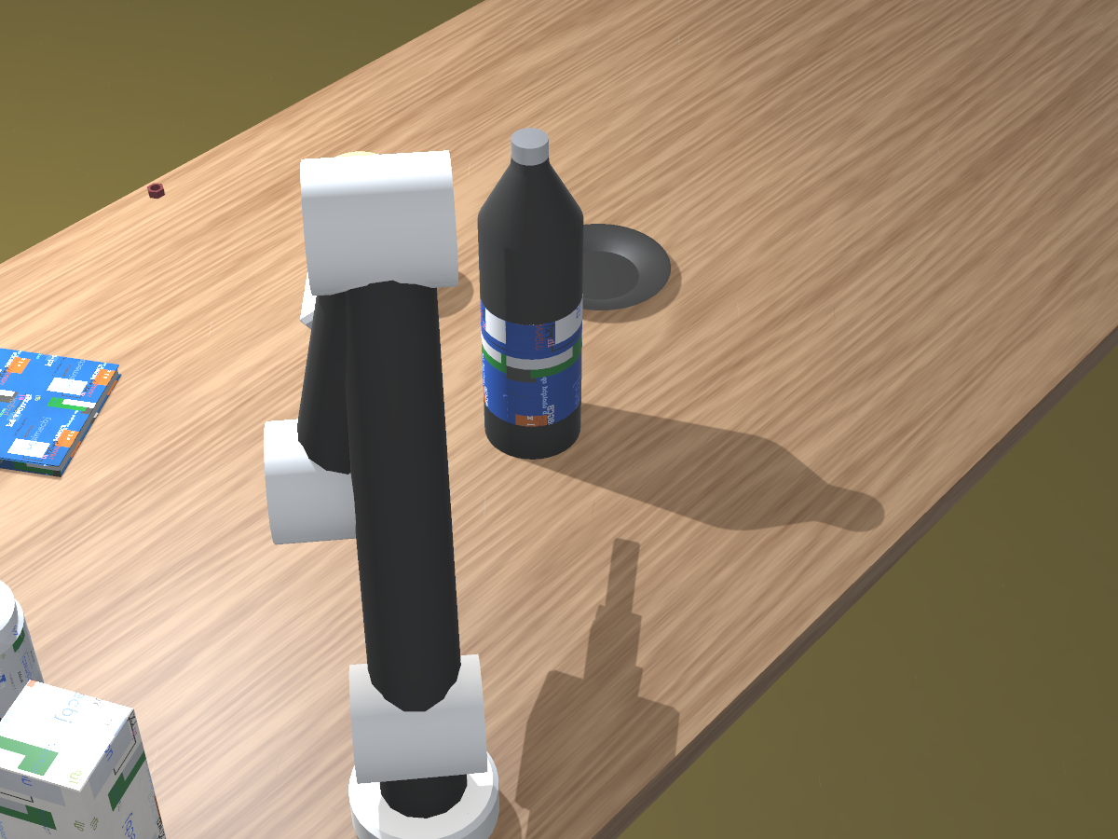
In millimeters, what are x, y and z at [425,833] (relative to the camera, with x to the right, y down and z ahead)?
(-95, 293, 1259)

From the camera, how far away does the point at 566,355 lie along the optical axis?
1.529 m

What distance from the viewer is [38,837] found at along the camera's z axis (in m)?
1.148

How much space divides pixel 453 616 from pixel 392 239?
0.279 metres

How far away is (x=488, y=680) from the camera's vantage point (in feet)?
4.616

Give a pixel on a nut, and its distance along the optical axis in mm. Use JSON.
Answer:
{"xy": [156, 190], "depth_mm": 1888}

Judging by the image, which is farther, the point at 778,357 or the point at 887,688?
the point at 887,688

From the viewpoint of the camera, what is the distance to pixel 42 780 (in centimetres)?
109.9

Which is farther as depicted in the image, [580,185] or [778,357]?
[580,185]

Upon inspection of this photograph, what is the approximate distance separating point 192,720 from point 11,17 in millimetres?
2742

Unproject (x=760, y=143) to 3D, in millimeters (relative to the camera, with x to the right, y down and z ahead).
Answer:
(224, -306, 1973)

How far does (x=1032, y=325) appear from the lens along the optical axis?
5.698 feet

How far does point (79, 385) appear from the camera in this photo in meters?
1.649

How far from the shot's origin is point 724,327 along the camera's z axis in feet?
5.688

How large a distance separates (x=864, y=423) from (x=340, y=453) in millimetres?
639

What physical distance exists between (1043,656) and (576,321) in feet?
3.988

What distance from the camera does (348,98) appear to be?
2040 mm

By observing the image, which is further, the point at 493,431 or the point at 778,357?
the point at 778,357
